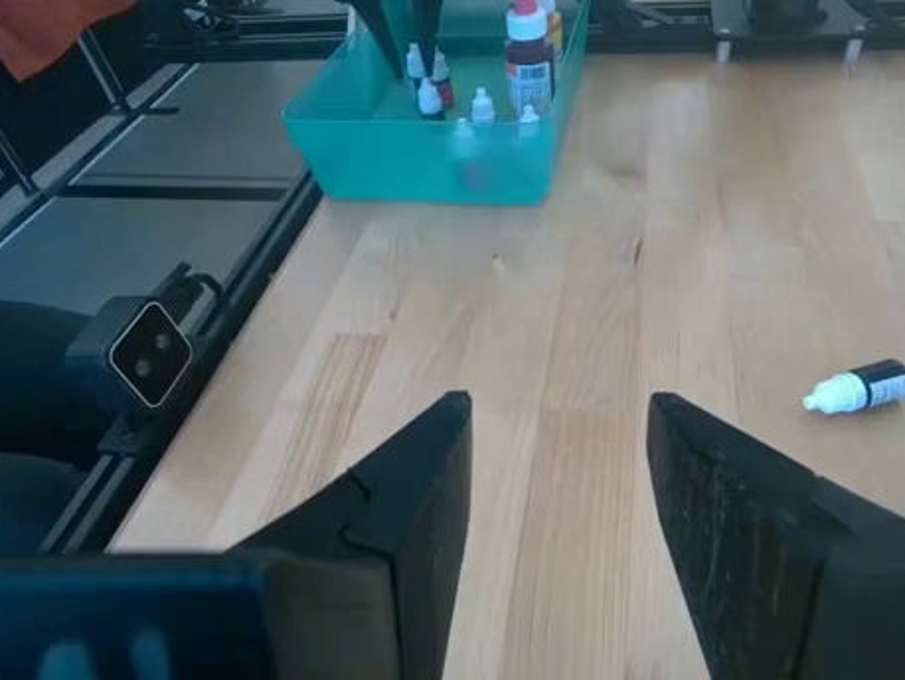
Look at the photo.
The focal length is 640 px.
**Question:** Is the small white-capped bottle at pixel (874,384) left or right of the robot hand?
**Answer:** Right, I think.

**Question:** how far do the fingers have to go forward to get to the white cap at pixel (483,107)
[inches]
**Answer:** About 15 in.

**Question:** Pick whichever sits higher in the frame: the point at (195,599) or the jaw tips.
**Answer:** In the frame, the jaw tips appear higher than the point at (195,599).

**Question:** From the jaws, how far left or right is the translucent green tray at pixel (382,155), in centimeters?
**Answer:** Best guess: 9 cm to the left.

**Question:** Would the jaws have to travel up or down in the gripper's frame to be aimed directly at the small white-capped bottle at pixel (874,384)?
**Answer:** It's down.

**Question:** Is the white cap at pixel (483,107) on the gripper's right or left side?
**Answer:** Left, as far as I can tell.

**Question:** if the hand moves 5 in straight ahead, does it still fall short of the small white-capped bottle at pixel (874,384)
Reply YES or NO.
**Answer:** YES

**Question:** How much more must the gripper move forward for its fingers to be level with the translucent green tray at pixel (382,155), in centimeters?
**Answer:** 35 cm ahead.

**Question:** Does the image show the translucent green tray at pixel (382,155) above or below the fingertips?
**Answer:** In the image, the translucent green tray at pixel (382,155) is above the fingertips.

